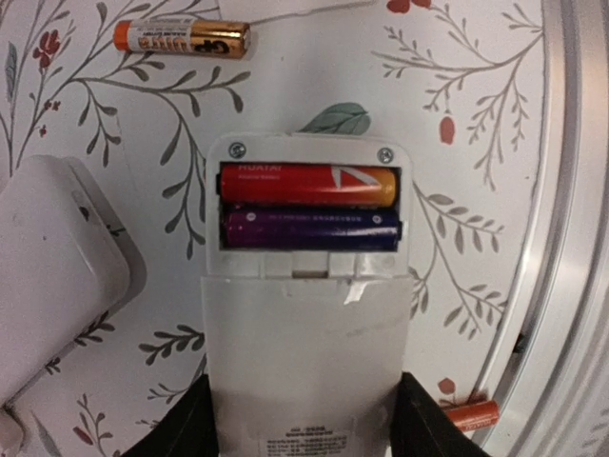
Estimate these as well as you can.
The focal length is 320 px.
- Need the farther of the point at (542, 374) and the point at (264, 223) from the camera.
- Between the point at (542, 374) and the point at (264, 223), the one lying at greater depth is the point at (542, 374).
- How far apart, point to point, are the point at (264, 223) and the point at (542, 374)?
- Between the point at (264, 223) and the point at (542, 374), the distance is 127 millimeters.
- Let me know the depth of the point at (553, 56).
- The range from the camera to the point at (553, 56) is 86 millimeters.
- camera to the point at (84, 410) distance pls
- The camera is separated from the point at (84, 410) by 100 millimeters.
- Tell me how far into the scene the point at (379, 252) sits, measured from the camera.
- The point at (379, 252) is at a depth of 81 millimeters.
- Compute the depth of the point at (316, 96) in camera coordinates.
- Looking through the camera, the point at (316, 96) is about 88 millimeters away.
- Compute the depth of the point at (391, 74) in camera coordinates.
- The distance from the camera to the point at (391, 74) is 88 millimeters.
- I need the actual distance from the point at (84, 410) to the point at (379, 252), not the on-screen one.
- Measured point to point, the point at (84, 410) and the point at (379, 252) are 134 millimeters apart.
